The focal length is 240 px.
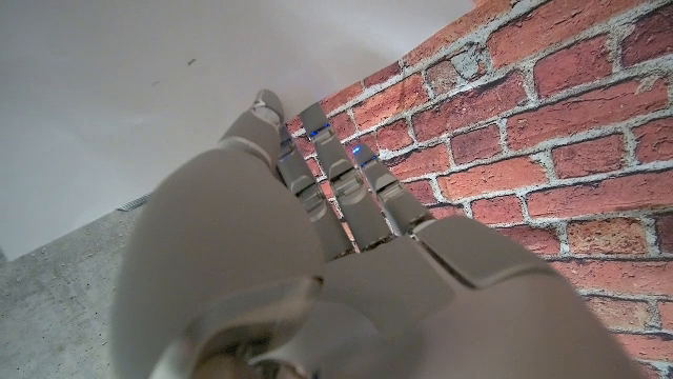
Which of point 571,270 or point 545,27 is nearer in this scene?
point 545,27

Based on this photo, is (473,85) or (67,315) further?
(67,315)

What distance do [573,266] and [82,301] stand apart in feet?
3.93

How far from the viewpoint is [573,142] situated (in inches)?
15.22

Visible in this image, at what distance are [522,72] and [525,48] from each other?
3.1 centimetres

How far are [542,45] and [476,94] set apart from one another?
98 mm

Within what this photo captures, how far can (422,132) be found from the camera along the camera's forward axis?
49.9 cm

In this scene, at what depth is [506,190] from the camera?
460 mm

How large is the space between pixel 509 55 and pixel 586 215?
28.7 centimetres

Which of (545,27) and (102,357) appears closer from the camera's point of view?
(545,27)

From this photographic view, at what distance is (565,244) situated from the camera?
17.08 inches

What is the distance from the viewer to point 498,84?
40.5 centimetres

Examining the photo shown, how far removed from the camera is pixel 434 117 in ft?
1.56

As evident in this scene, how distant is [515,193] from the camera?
1.486 ft

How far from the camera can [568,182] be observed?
0.41m

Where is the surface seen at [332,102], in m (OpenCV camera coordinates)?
(0.004, -0.213, 0.592)

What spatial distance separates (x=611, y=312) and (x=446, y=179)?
0.35 meters

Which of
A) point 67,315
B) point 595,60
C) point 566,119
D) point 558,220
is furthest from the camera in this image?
point 67,315

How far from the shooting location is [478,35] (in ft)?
1.29

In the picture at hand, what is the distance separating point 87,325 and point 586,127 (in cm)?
123.0

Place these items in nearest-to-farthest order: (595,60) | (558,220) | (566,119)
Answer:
(595,60) < (566,119) < (558,220)

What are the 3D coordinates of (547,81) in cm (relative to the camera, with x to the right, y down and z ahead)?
(34.5, -16.6, 37.6)

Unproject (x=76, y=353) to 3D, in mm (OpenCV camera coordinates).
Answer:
(-707, 402, 654)
